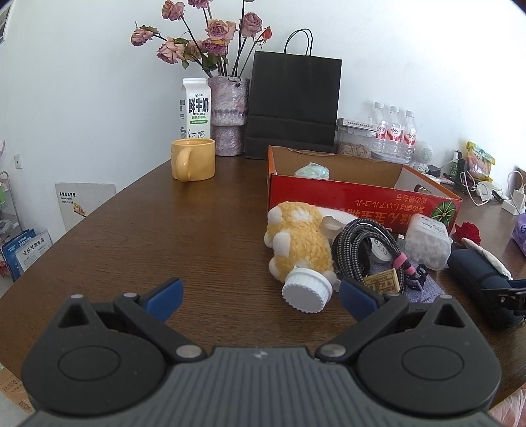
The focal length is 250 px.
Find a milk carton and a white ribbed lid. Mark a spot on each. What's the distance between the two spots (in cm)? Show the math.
Milk carton: at (195, 109), depth ≈ 59.9 cm
White ribbed lid: at (307, 292), depth ≈ 18.0 cm
Difference in the image plane ≈ 41.1 cm
Depth difference = 59.9 - 18.0 = 41.9 cm
Distance = √(difference in the image plane² + depth difference²) = √(41.1² + 41.9²) = 58.7 cm
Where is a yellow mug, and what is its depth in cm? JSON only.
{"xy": [193, 159], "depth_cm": 46.4}
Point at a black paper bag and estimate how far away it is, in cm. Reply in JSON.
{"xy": [292, 105], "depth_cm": 63.9}
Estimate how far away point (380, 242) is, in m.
0.227
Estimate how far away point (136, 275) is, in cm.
22.3
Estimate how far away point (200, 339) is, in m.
0.167
